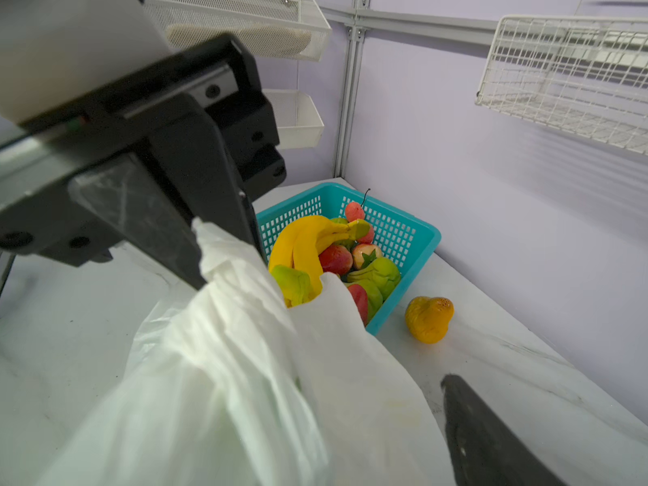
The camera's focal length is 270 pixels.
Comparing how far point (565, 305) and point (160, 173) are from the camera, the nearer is point (160, 173).
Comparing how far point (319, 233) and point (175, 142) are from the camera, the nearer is point (175, 142).
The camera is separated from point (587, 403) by 0.359 metres.
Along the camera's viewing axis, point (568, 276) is 0.402 metres out.
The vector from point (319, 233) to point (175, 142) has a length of 0.359 metres.
